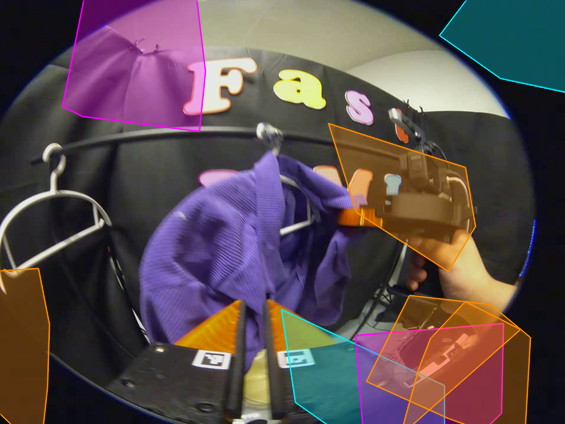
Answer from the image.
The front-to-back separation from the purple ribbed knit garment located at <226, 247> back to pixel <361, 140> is 59.4 centimeters.
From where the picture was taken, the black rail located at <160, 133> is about 18.9 centimeters away.
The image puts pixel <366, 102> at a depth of 74.3 centimeters.
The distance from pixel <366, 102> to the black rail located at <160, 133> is 97.8 centimeters.
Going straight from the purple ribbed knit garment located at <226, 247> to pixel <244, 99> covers 63.0 centimeters.
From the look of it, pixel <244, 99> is 54.4 centimeters from the camera.
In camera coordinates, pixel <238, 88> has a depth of 52.3 centimeters.
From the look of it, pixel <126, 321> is 39.0 centimeters from the camera.
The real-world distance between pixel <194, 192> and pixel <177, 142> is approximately 20.1 centimeters.
